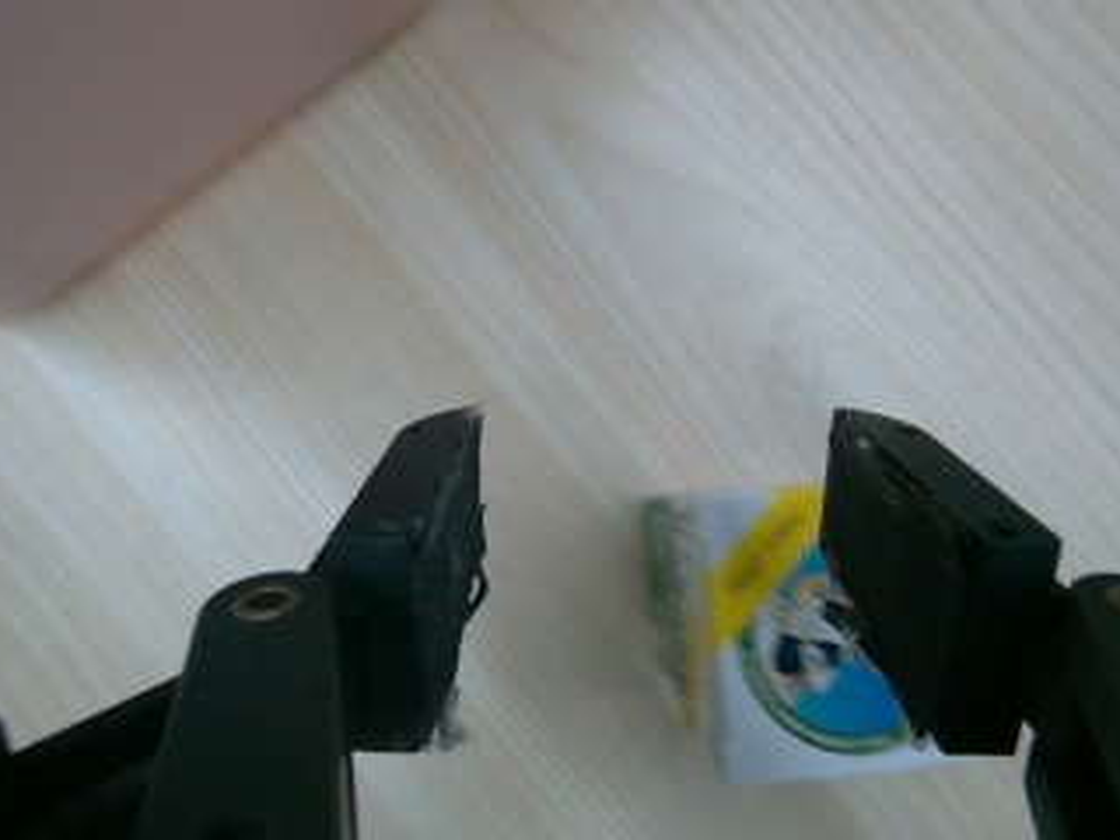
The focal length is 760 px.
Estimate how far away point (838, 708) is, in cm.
12.1
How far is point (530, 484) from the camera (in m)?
0.181
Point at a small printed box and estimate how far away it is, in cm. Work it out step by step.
Pixel: (775, 687)
Endpoints: (698, 494), (826, 775)
Size in the image = sqrt((826 - 698)**2 + (775 - 494)**2) = 309 px
True size ~ 4.8 cm
Distance = focal length * true size / size in the image = 760 * 4.8 / 309 = 11.8 cm
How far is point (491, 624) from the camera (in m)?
0.177
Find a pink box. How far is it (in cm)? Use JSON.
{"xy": [43, 113], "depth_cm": 13.1}
